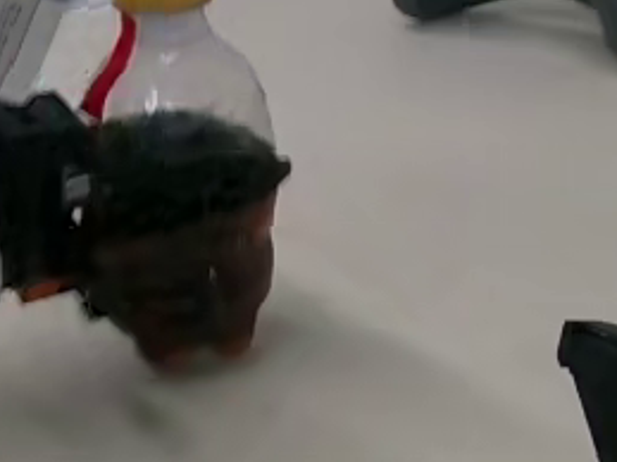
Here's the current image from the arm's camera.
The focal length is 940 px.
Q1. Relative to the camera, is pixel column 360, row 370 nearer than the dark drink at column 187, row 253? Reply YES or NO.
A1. NO.

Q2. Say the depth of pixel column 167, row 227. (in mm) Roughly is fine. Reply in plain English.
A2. It's about 303 millimetres away.

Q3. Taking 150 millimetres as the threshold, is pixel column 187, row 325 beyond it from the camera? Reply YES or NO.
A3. YES.

